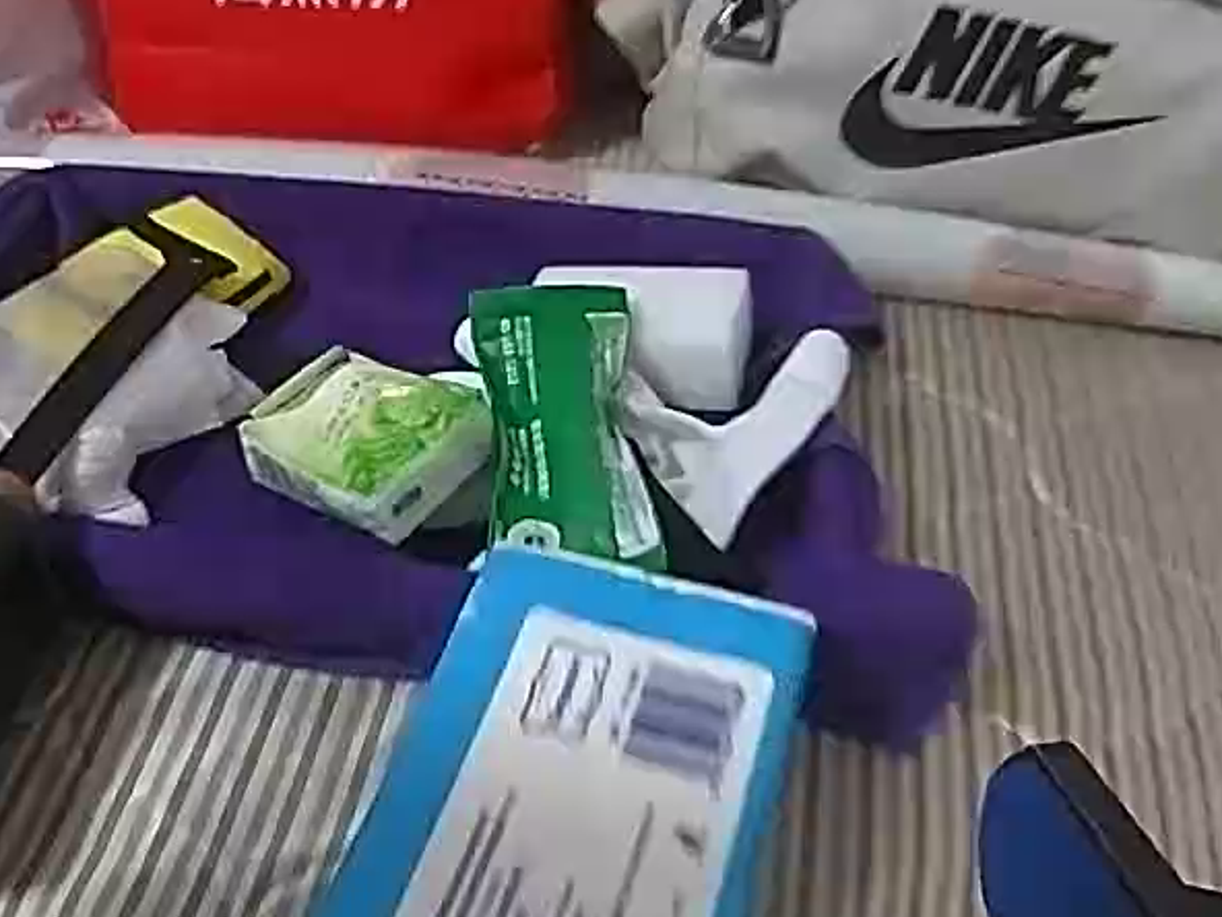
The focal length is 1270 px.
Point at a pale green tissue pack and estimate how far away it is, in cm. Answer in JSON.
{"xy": [370, 438], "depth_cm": 39.8}
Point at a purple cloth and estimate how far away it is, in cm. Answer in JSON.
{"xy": [318, 593], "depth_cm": 35.9}
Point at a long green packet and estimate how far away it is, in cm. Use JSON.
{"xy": [564, 432], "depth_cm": 39.7}
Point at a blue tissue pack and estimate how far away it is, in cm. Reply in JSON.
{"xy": [548, 884], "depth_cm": 25.6}
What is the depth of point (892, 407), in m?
0.468
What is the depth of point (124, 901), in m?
0.313
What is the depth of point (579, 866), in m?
0.259
